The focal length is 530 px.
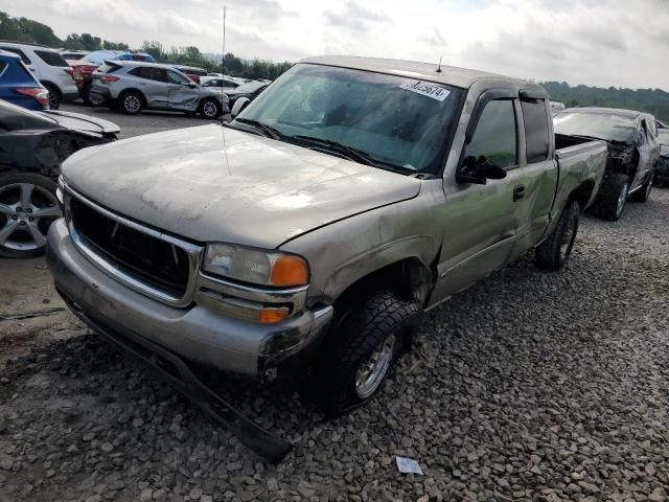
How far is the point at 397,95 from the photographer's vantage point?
341 centimetres

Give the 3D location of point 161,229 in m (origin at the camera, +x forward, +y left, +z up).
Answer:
(2.30, 0.75, 0.09)

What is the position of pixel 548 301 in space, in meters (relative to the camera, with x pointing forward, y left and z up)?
(5.08, -2.05, -0.49)

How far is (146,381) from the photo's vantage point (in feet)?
9.96

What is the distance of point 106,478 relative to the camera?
7.80ft

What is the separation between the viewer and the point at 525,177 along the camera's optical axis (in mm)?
3938

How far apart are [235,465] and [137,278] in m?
1.01

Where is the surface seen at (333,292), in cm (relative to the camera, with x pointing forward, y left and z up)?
(241, 0, -19)

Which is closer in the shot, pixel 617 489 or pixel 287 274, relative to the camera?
pixel 287 274

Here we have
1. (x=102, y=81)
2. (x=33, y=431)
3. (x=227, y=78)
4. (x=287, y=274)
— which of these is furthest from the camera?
(x=227, y=78)

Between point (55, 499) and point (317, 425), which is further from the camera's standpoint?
point (317, 425)

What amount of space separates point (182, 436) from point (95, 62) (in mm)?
22265

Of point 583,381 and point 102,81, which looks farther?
point 102,81

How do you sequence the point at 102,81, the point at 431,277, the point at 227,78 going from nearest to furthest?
the point at 431,277 → the point at 102,81 → the point at 227,78

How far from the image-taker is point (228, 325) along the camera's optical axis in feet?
7.23

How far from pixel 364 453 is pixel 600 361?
7.44 feet

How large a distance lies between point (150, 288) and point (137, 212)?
0.35 metres

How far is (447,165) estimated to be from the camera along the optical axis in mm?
3094

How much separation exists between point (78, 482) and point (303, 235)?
1480mm

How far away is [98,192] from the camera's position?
102 inches

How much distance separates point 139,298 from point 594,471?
2520 millimetres

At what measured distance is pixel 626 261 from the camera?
6648 millimetres

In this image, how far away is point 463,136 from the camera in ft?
10.5
